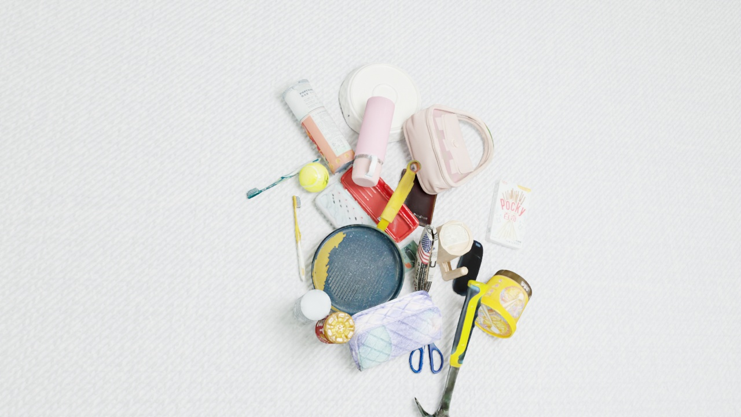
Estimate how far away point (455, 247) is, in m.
1.137
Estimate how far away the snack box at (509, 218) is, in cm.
128.0
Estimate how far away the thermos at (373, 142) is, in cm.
115.3
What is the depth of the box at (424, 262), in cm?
114.7
